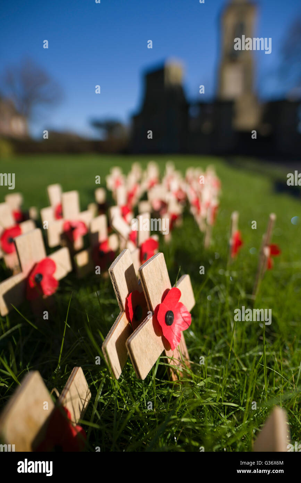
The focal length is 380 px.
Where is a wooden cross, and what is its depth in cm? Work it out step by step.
Pixel: (121, 322)
Opposite edges: (115, 377), (126, 248)
Size in the image = √((126 − 115)² + (377 − 248)²) = 129 px
Real size ≈ 6.8 cm
Distance = focal length × real size ÷ size in the image = 380 × 6.8 ÷ 129 = 20.0 cm
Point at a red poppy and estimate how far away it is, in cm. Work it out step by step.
Pixel: (173, 317)
Opposite edges: (171, 288), (173, 350)
Size in the image = √((173 − 171)² + (350 − 288)²) = 62 px
Real size ≈ 3.5 cm
Distance = focal length × real size ÷ size in the image = 380 × 3.5 ÷ 62 = 21.5 cm
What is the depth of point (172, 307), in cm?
21.4
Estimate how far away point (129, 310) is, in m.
0.204
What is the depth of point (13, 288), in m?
0.260
